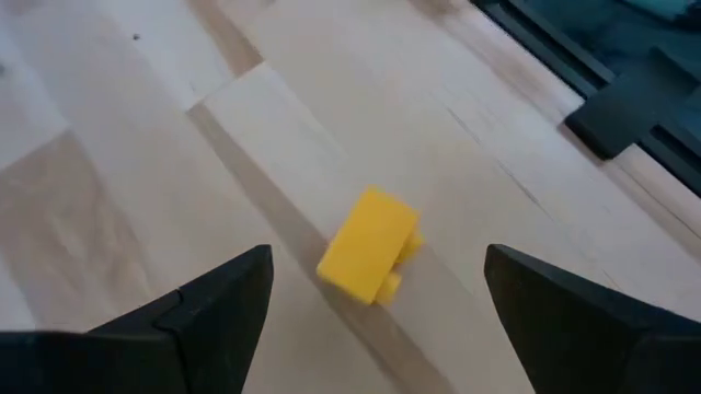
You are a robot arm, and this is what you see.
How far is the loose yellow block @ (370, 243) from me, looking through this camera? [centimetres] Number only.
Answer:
10.9
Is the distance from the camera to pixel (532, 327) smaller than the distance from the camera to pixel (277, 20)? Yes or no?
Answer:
Yes.
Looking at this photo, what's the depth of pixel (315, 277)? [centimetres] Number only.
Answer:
13.7
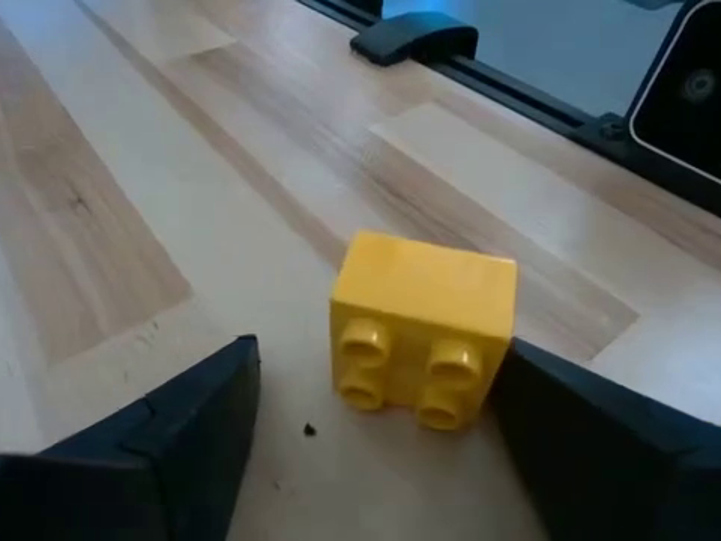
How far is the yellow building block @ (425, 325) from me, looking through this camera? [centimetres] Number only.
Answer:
8.2
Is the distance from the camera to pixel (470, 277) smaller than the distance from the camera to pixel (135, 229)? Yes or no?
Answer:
Yes.
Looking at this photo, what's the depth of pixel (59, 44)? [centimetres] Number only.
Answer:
23.7
